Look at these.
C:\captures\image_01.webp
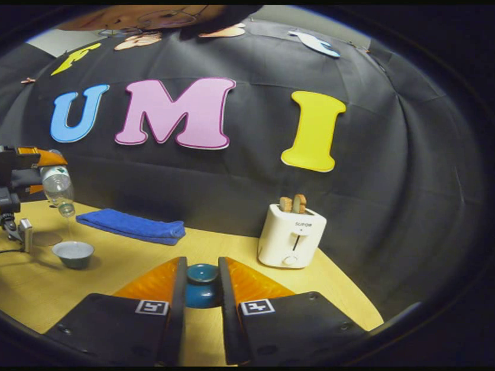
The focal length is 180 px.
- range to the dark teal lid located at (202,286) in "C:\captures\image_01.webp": 10.2 cm
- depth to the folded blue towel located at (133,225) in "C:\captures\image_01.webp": 44.5 cm
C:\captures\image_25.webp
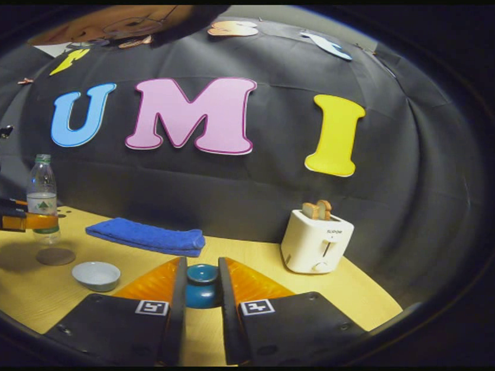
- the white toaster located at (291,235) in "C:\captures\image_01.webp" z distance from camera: 34.2 cm
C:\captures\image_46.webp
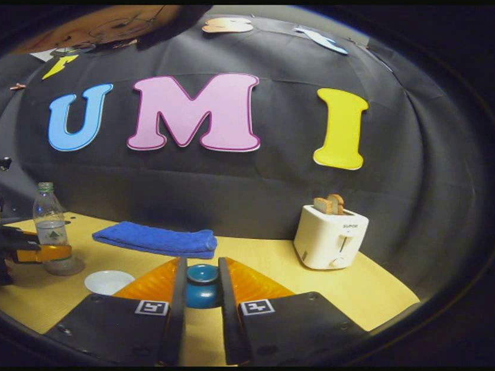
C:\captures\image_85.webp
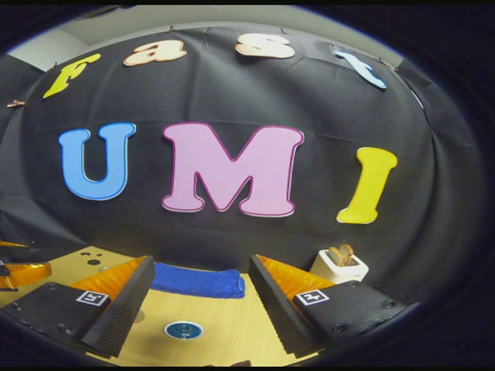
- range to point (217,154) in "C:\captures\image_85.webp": 45.7 cm
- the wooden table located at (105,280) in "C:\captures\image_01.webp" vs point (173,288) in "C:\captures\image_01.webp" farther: the wooden table located at (105,280) in "C:\captures\image_01.webp"
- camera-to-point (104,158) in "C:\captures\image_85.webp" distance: 41.6 cm
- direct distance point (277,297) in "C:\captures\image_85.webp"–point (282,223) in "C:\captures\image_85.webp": 44.4 cm
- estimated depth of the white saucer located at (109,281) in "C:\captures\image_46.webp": 18.2 cm
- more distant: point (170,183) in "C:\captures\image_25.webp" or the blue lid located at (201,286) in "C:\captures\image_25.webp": point (170,183) in "C:\captures\image_25.webp"
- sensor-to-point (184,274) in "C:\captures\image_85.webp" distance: 54.2 cm
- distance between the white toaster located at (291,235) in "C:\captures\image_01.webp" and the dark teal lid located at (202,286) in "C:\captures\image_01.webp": 27.1 cm
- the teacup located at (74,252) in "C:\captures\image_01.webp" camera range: 19.0 cm
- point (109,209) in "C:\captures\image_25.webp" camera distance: 49.3 cm
